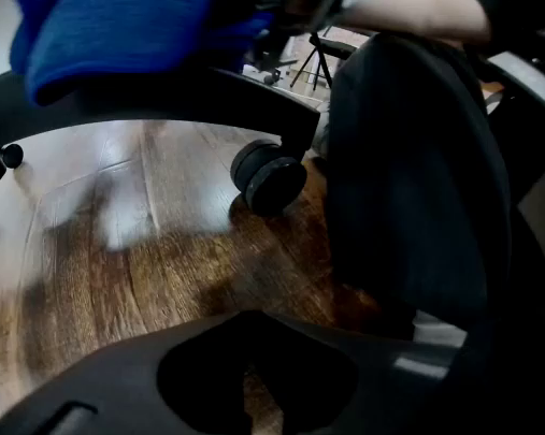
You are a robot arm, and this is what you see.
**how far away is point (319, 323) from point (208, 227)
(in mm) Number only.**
124

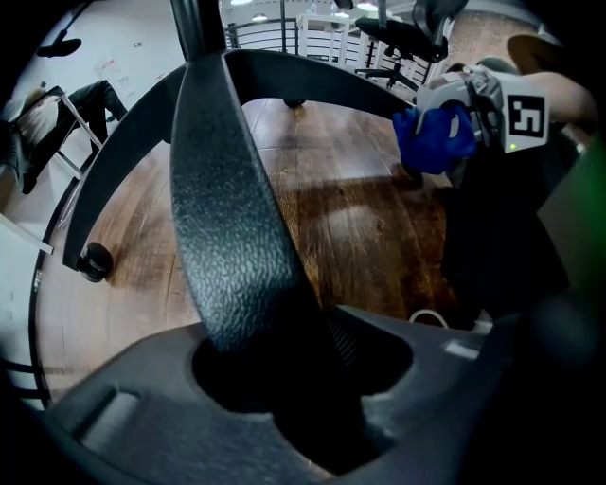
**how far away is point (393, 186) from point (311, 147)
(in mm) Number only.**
161

